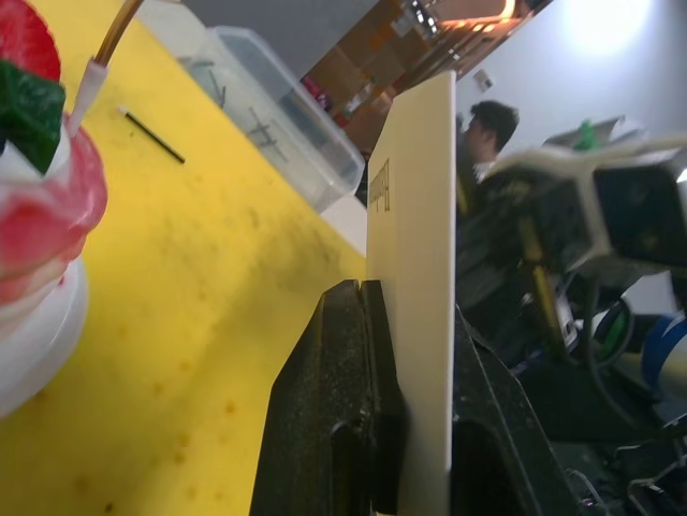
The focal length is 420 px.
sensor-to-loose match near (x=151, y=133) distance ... 11.2 inches.
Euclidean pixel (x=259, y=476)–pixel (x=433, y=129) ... 2.1 inches.
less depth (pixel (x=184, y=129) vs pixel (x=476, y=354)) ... Pixel (x=476, y=354).
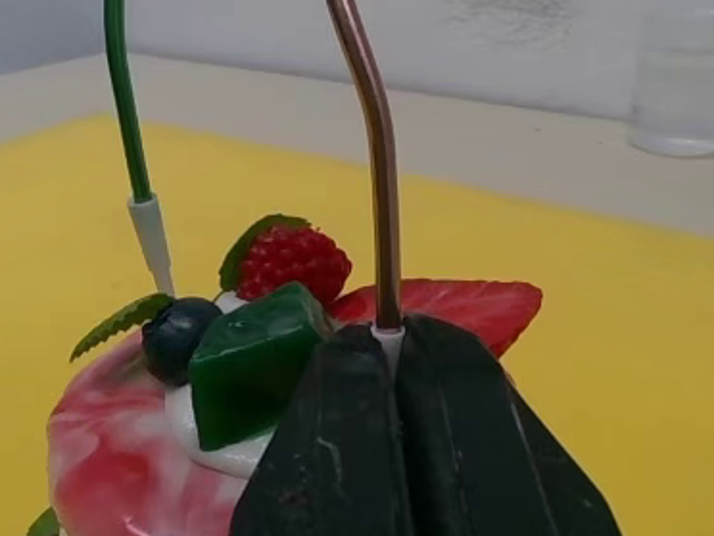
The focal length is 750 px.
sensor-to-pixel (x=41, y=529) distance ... 6.5 inches.
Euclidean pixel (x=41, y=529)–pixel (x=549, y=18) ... 24.2 inches.
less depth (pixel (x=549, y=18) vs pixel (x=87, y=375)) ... Pixel (x=87, y=375).
